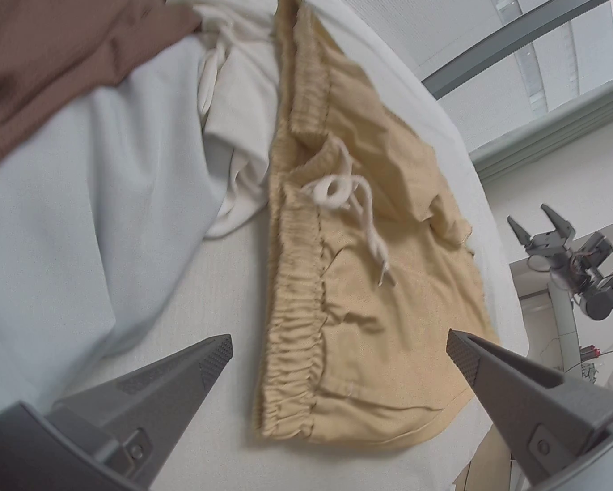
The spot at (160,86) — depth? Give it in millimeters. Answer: 97mm
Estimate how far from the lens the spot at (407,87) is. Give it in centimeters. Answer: 58.5cm
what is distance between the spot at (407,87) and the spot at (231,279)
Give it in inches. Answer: 30.5in
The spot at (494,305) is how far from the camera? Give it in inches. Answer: 17.2in
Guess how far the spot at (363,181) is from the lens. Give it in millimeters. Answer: 163mm
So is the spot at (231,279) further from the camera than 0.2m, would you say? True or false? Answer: false
